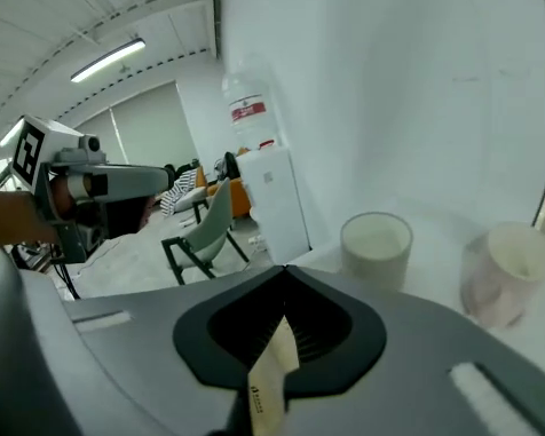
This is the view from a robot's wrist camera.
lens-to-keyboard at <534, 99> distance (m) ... Not in this picture
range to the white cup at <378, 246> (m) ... 0.17
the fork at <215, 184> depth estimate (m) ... Fork not visible
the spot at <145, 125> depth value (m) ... 3.08
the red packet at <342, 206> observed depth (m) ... Not found
